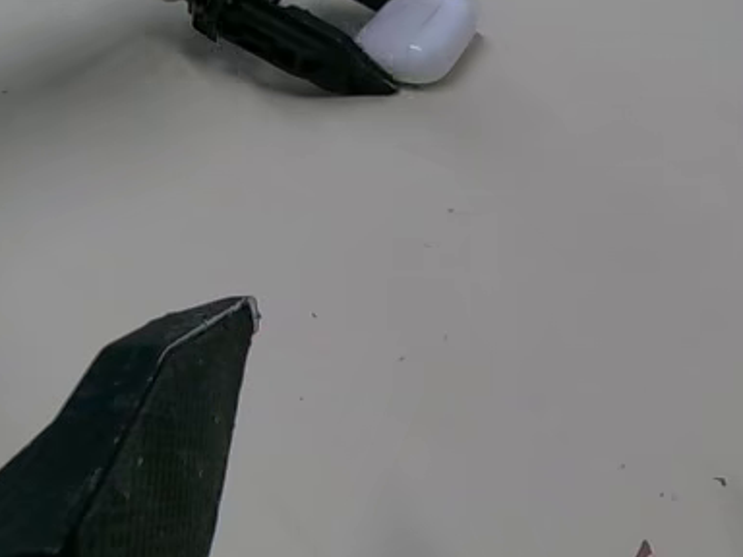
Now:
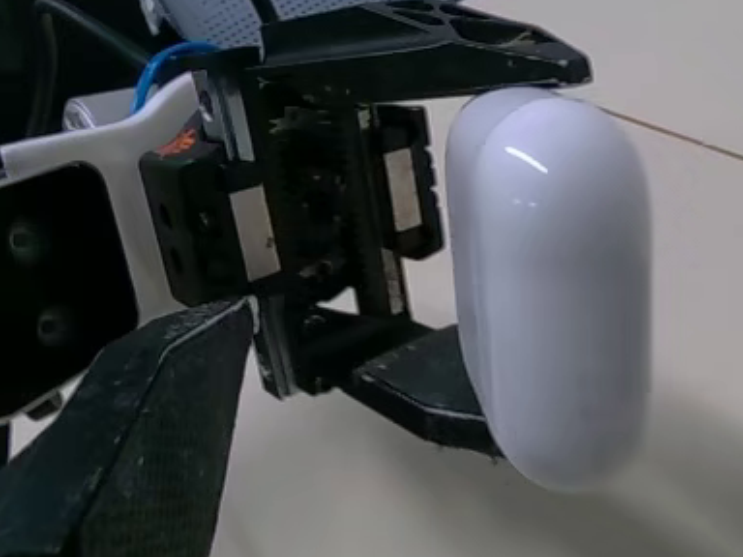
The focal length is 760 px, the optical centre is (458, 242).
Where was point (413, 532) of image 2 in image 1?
[320, 131]
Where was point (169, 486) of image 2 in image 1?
on the gripper
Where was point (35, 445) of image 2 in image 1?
on the gripper
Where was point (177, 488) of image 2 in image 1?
on the gripper
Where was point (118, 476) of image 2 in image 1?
on the gripper
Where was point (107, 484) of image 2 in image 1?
on the gripper
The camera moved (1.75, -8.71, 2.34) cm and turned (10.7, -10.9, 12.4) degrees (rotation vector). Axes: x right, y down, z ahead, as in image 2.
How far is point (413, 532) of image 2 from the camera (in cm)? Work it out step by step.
Same point in image 1: (320, 131)
Lens distortion: small
With the camera's turn undone = (320, 131) rotated by (-10.7, 10.9, -12.4) degrees = (461, 290)
Disparity in y = 290 - 532 = -242 px
Pixels from centre = 290 - 242 = 48 px
Depth = (focal length * move down - pixels from centre * move ahead) / disparity = (760 * (-8.71) - 48 * 2.34) / (-242) = (-6619.6 - 112.32) / (-242) = -6731.92 / (-242) = 27.8 cm
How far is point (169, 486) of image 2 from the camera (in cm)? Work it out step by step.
Same point in image 1: it moves with the camera, so can't triangulate
Depth by eye ~ 7.1 cm
